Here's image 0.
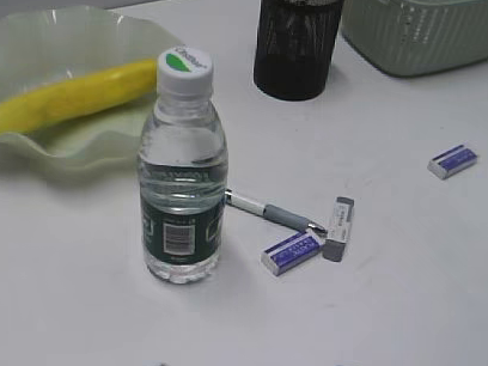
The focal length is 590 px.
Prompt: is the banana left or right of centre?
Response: left

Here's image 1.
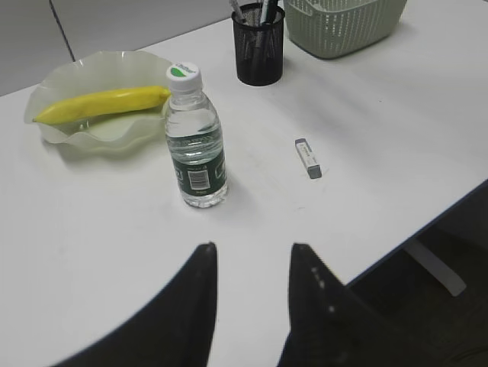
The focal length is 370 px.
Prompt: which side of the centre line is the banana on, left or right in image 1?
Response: left

